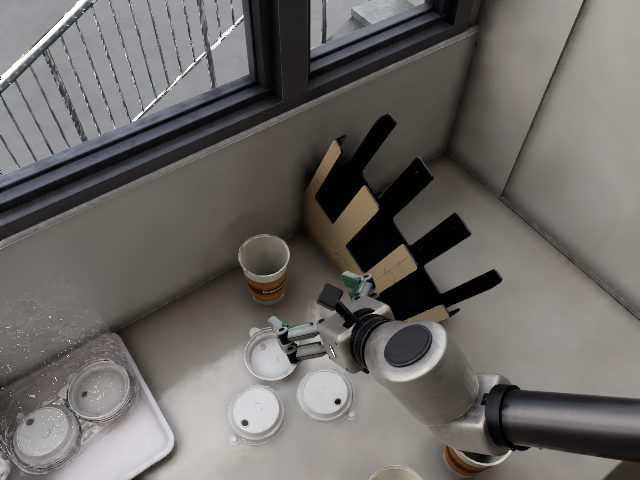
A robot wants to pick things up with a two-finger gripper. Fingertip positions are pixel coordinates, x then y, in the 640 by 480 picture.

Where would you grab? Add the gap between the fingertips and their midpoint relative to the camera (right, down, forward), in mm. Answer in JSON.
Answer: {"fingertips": [[242, 282], [290, 275]], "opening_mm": 83, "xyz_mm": [-91, 66, 957]}

